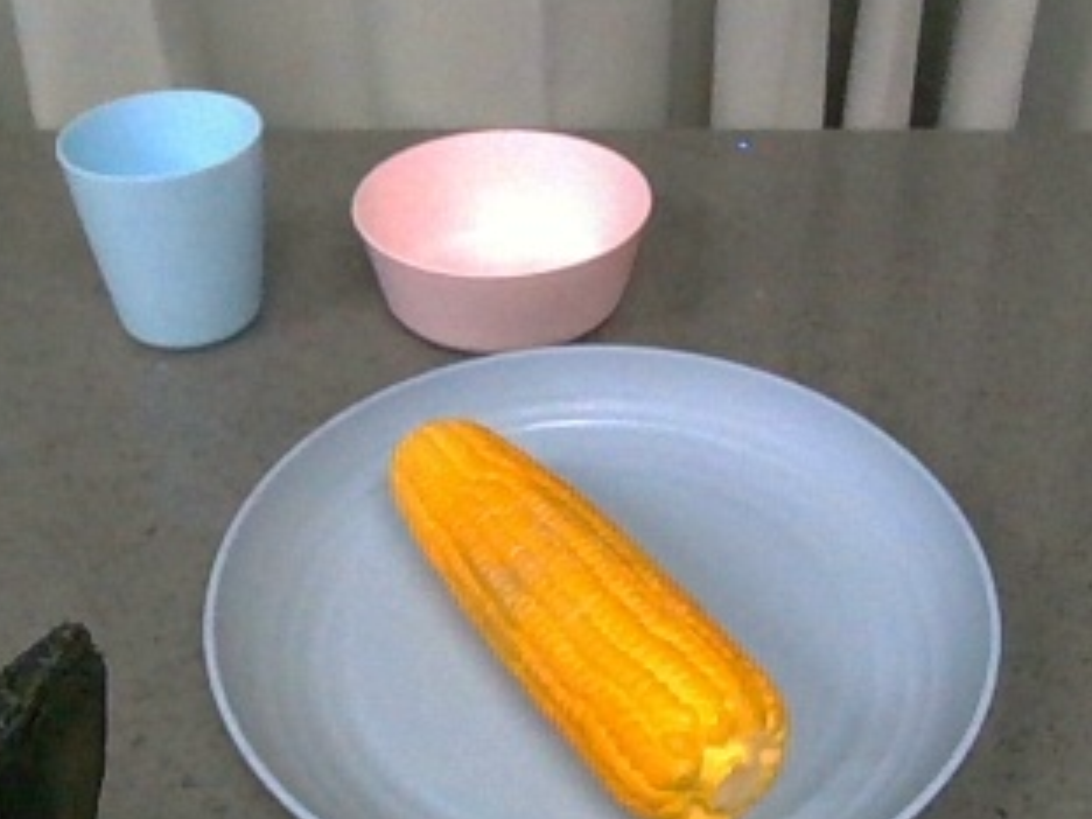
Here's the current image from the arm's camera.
1. If the plate at (369, 705) were shoved to the right across the picture, would it head toward the edge or the middle?
Options: the middle | the edge
the middle
2. Facing the lens head-on, would the plate at (369, 705) be off to your right or left?
Options: left | right
right
